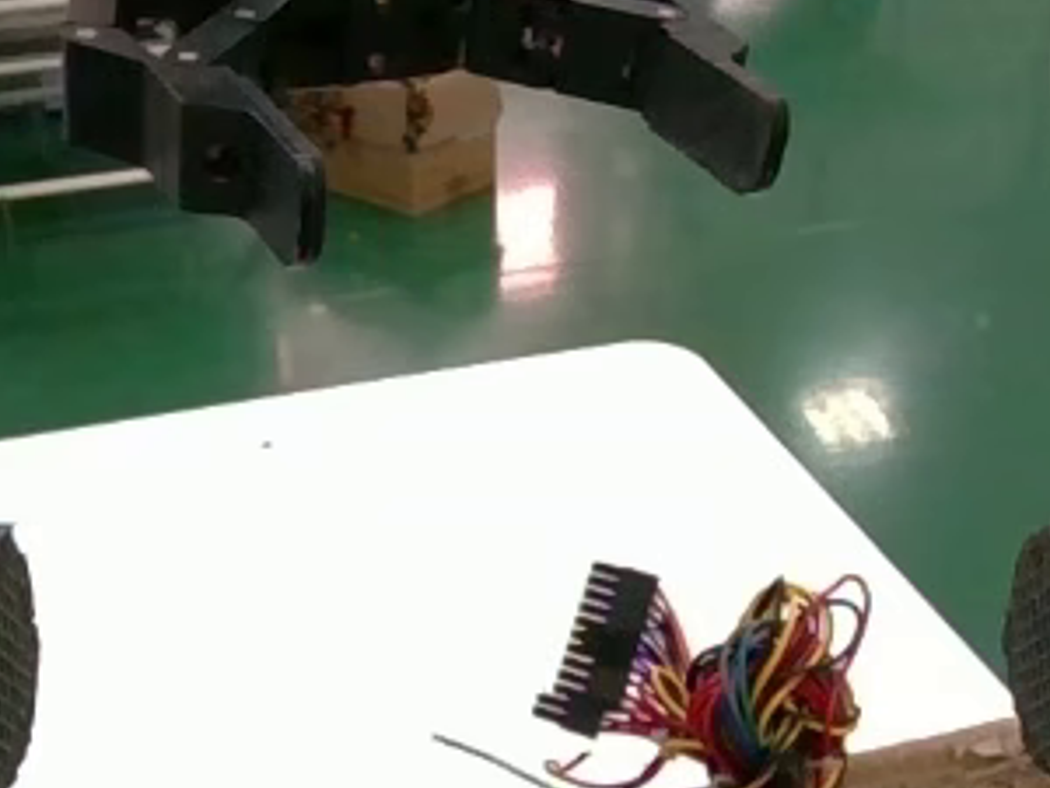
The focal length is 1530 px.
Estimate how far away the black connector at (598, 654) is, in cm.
43.6
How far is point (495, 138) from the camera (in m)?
3.207
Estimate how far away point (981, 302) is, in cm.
252.2
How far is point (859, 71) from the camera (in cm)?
344.8
